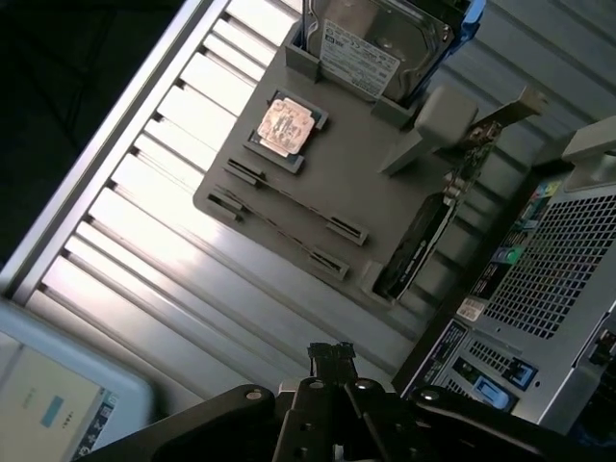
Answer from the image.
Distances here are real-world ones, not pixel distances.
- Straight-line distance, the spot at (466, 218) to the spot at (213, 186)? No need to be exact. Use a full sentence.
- distance from the spot at (466, 218) to the spot at (213, 186) is roughly 0.25 meters
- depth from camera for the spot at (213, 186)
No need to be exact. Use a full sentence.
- The spot at (213, 186) appears at a camera distance of 0.36 meters.
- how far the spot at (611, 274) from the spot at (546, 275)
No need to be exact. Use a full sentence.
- The estimated distance from the spot at (546, 275) to the spot at (611, 274) is 0.05 meters.
